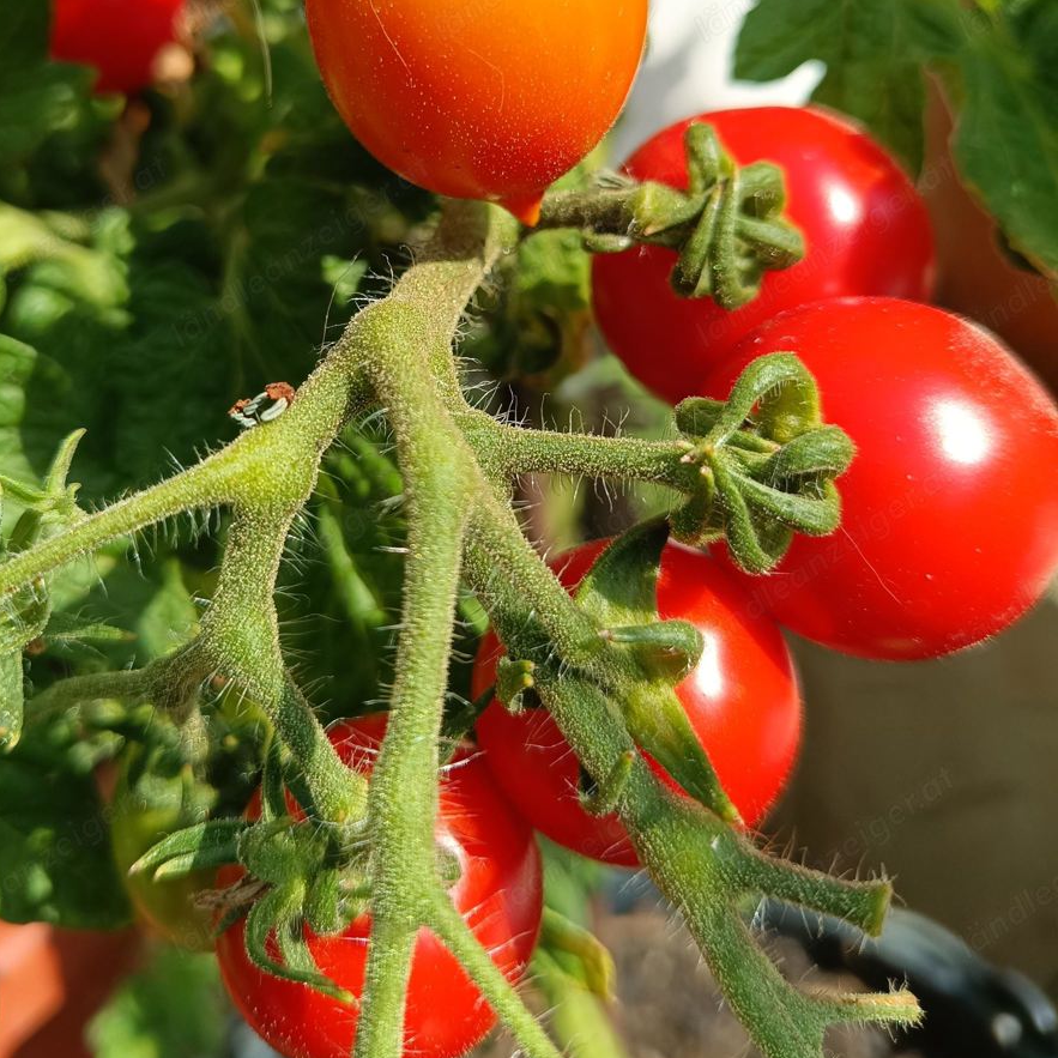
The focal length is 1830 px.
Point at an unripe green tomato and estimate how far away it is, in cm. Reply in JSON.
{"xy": [143, 886], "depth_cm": 19.4}
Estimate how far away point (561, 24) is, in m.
0.166
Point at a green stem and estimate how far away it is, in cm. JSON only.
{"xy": [186, 490], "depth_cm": 15.3}
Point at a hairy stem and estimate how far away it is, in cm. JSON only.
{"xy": [265, 661], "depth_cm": 15.3}
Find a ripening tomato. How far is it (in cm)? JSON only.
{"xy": [478, 17], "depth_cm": 16.4}
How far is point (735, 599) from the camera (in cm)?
18.1
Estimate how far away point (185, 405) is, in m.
0.208
